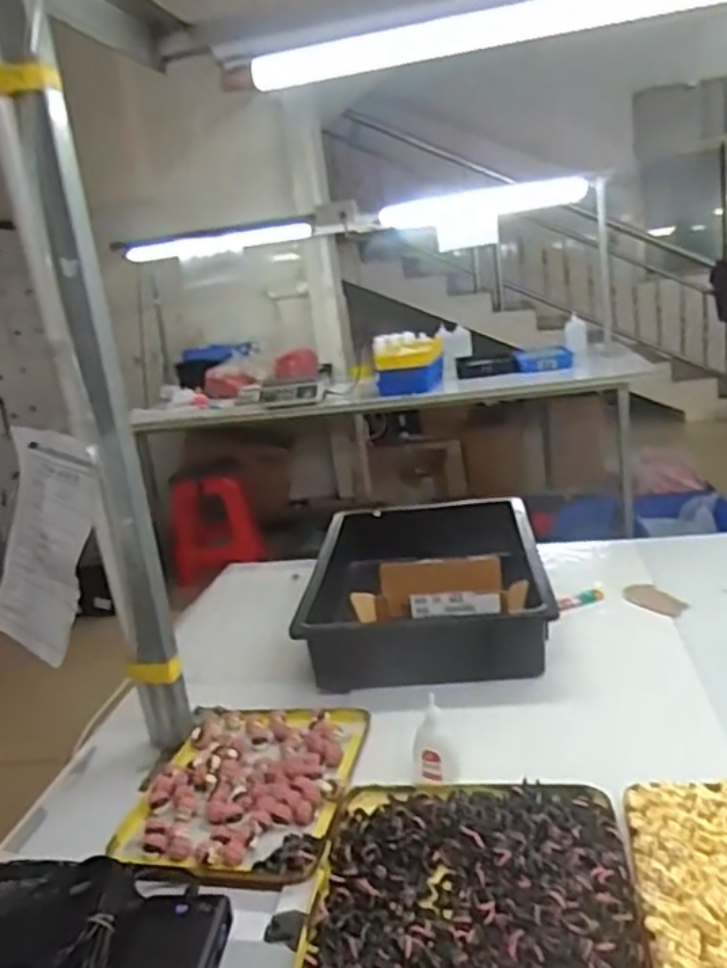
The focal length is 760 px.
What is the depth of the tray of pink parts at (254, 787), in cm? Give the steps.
Opposite edges: (106, 853), (368, 713)
Physical size ≈ 29.8 cm
Size in pixels = √((368 − 106)² + (853 − 713)²) = 297 px
Distance from the camera = focal length × physical size ÷ size in pixels = 760 × 29.8 ÷ 297 = 76.3 cm
